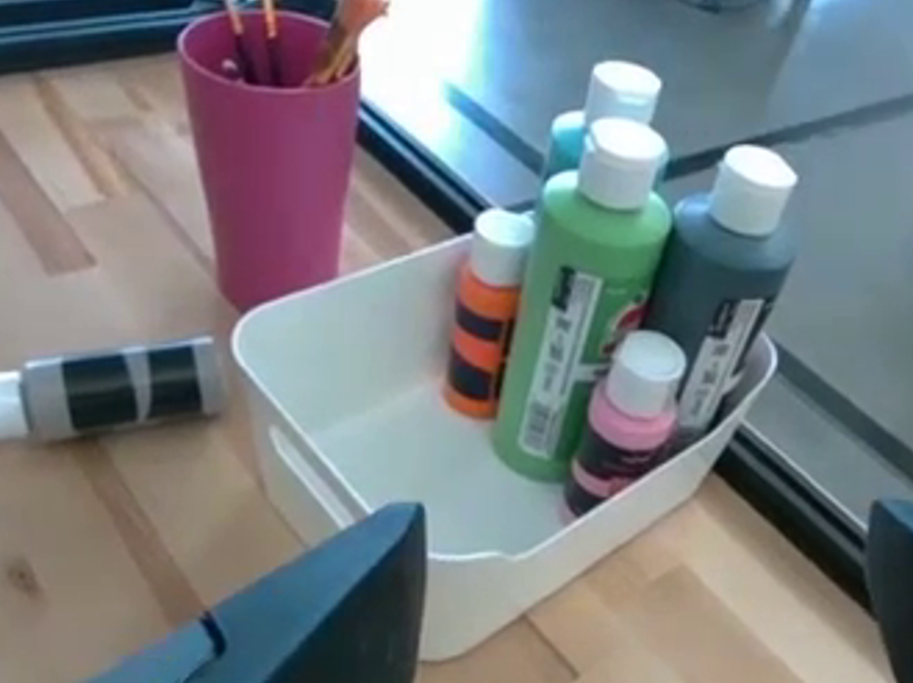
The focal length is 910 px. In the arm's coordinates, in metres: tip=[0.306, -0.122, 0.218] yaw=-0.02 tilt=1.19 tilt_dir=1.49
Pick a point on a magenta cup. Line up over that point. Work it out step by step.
Magenta cup: at (270, 131)
Spot straight below the gripper: below the image
Error right in the image ≈ -0.130 m
Error up in the image ≈ 0.288 m
Image right, in the arm's axes = (cos(yaw), sin(yaw)) = (cos(-0.02), sin(-0.02)) = (1.000, -0.020)
Image up, in the arm's axes = (-sin(yaw), cos(yaw)) = (0.020, 1.000)
Move = error right × image right + error up × image up = -0.130 × (1.000, -0.020) + 0.288 × (0.020, 1.000) = (-0.124, 0.291) m
Goal = tip + move = (0.306, -0.122) + (-0.124, 0.291) = (0.182, 0.169) m
Length of the move = √((-0.124)² + 0.291²) = 0.316 m
Lined up before the move (within 0.02 m)? 0.316 ≥ 0.02, so no
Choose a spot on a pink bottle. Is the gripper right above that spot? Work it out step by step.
Pink bottle: at (628, 431)
Spot straight below the gripper: below the image
Error right in the image ≈ 0.029 m
Error up in the image ≈ 0.177 m
Image right, in the arm's axes = (cos(yaw), sin(yaw)) = (cos(-0.02), sin(-0.02)) = (1.000, -0.020)
Image up, in the arm's axes = (-sin(yaw), cos(yaw)) = (0.020, 1.000)
Move = error right × image right + error up × image up = 0.029 × (1.000, -0.020) + 0.177 × (0.020, 1.000) = (0.033, 0.176) m
Goal = tip + move = (0.306, -0.122) + (0.033, 0.176) = (0.339, 0.054) m
Length of the move = √(0.033² + 0.176²) = 0.179 m
Lined up (within 0.02 m)? 0.179 ≥ 0.02, so no
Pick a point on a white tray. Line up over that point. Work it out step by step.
White tray: at (362, 442)
Spot straight below the gripper: below the image
Error right in the image ≈ -0.079 m
Error up in the image ≈ 0.216 m
Image right, in the arm's axes = (cos(yaw), sin(yaw)) = (cos(-0.02), sin(-0.02)) = (1.000, -0.020)
Image up, in the arm's axes = (-sin(yaw), cos(yaw)) = (0.020, 1.000)
Move = error right × image right + error up × image up = -0.079 × (1.000, -0.020) + 0.216 × (0.020, 1.000) = (-0.075, 0.218) m
Goal = tip + move = (0.306, -0.122) + (-0.075, 0.218) = (0.231, 0.096) m
Length of the move = √((-0.075)² + 0.218²) = 0.231 m
Lined up before the move (within 0.02 m)? 0.231 ≥ 0.02, so no
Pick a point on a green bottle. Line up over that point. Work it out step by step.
Green bottle: at (603, 215)
Spot straight below the gripper: below the image
Error right in the image ≈ 0.008 m
Error up in the image ≈ 0.214 m
Image right, in the arm's axes = (cos(yaw), sin(yaw)) = (cos(-0.02), sin(-0.02)) = (1.000, -0.020)
Image up, in the arm's axes = (-sin(yaw), cos(yaw)) = (0.020, 1.000)
Move = error right × image right + error up × image up = 0.008 × (1.000, -0.020) + 0.214 × (0.020, 1.000) = (0.012, 0.214) m
Goal = tip + move = (0.306, -0.122) + (0.012, 0.214) = (0.318, 0.092) m
Length of the move = √(0.012² + 0.214²) = 0.214 m
Lined up before the move (within 0.02 m)? 0.214 ≥ 0.02, so no
